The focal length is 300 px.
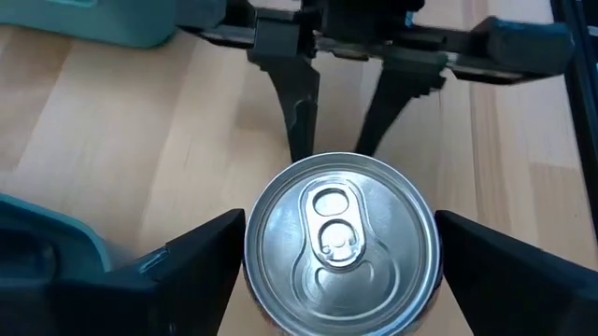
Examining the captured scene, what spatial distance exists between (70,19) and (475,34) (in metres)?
0.264

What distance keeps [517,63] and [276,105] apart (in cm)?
15.8

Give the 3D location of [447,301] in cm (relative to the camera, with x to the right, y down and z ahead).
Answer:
(9.8, 8.8, 20.2)

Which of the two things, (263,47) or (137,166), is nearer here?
(263,47)

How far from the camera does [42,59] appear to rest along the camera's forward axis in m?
0.233

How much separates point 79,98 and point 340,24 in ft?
0.673

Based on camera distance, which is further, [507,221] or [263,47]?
[507,221]

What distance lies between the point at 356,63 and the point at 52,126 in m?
0.237

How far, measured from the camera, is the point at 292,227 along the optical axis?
0.301 feet

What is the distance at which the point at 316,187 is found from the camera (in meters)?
0.096

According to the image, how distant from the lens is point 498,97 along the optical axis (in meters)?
0.259

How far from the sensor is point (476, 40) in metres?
0.129

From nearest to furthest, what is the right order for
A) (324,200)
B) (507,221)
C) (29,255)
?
(324,200)
(29,255)
(507,221)

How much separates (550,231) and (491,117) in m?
0.099

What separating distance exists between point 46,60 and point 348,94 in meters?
0.238

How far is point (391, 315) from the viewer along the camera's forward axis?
0.267 ft

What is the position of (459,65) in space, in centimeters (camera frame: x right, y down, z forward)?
(7.4, -4.9, 14.1)

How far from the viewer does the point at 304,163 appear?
0.100m

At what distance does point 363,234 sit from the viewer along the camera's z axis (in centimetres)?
8.8

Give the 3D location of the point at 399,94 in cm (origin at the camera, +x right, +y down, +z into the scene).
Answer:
(4.7, -3.6, 14.4)

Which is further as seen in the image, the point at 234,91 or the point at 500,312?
the point at 234,91

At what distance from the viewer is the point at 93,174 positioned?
20.8 centimetres

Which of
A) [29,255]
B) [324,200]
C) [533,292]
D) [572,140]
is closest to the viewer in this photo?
[533,292]
